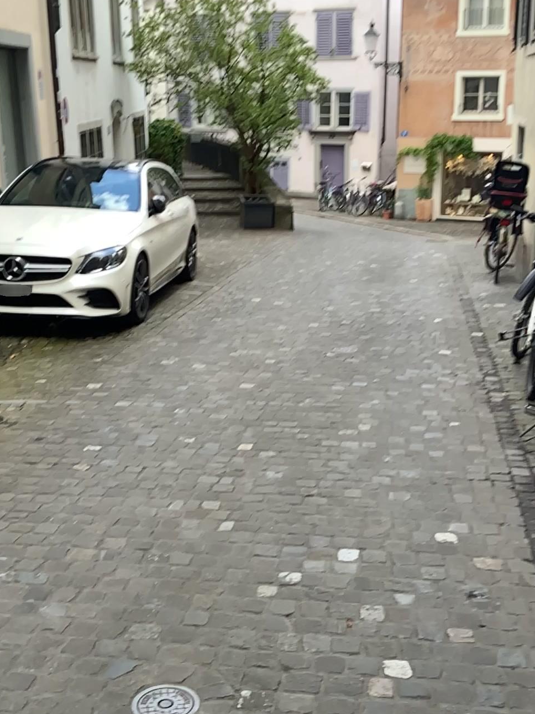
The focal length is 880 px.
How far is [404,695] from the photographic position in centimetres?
255

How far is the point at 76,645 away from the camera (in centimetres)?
279

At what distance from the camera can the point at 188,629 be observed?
290cm

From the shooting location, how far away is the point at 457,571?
327 cm

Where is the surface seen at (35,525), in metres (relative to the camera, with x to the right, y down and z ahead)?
(-0.96, 0.69, 3.67)

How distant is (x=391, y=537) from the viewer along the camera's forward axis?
140 inches

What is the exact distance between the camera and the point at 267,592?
314 cm

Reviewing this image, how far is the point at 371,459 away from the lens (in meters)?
4.44

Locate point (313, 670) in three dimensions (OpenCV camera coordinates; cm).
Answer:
(14, 94, 267)

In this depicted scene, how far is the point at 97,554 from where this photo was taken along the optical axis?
3409 millimetres

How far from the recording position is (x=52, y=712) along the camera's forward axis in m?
2.46
